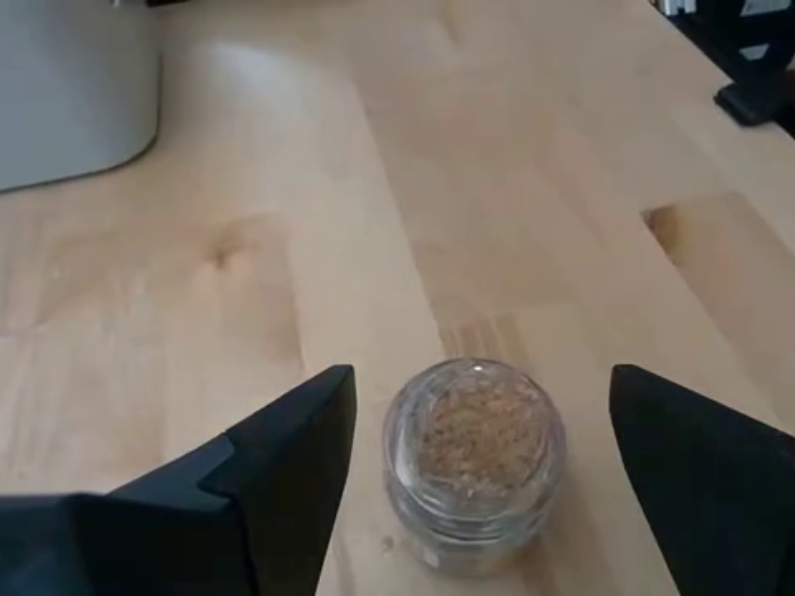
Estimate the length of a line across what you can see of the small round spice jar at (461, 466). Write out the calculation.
Real size ≈ 3.5 cm
Edge pixels: (386, 466), (562, 466)
Size in the image = 562 − 386 = 176 px
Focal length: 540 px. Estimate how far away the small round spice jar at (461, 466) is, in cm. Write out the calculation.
Distance from the camera = focal length × real size ÷ size in the image = 540 × 3.5 ÷ 176 = 10.7 cm
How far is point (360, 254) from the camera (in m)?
0.211
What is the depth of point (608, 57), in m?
0.286
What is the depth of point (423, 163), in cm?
24.0
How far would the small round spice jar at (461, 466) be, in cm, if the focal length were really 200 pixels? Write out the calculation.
Distance from the camera = focal length × real size ÷ size in the image = 200 × 3.5 ÷ 176 = 4.0 cm
